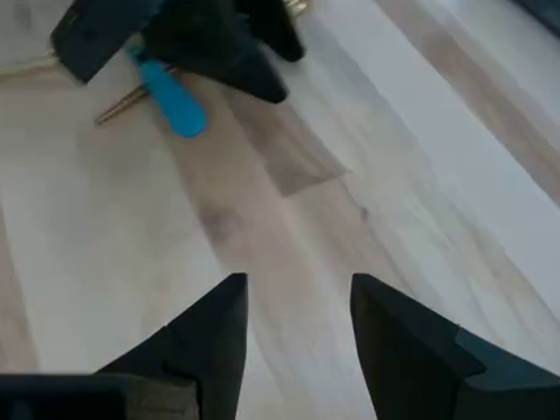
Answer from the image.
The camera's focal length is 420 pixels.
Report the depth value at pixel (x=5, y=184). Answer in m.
Looks like 0.211 m.
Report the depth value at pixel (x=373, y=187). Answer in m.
Looks like 0.227 m.
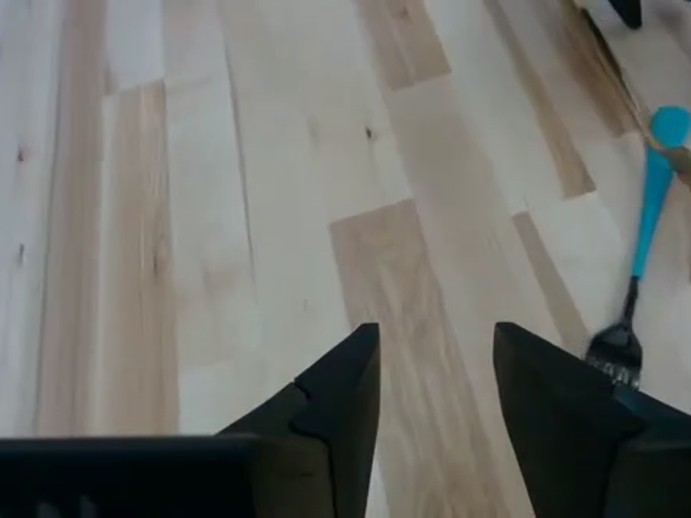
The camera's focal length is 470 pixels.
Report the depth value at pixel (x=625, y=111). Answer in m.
Looks like 0.225 m.
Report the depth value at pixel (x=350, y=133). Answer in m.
Looks like 0.263 m.
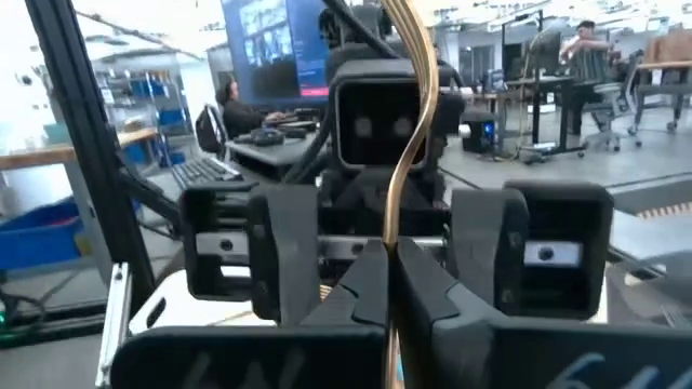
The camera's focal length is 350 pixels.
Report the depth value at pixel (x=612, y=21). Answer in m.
Looks like 4.507 m.
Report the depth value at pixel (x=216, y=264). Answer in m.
Looks like 0.167 m.
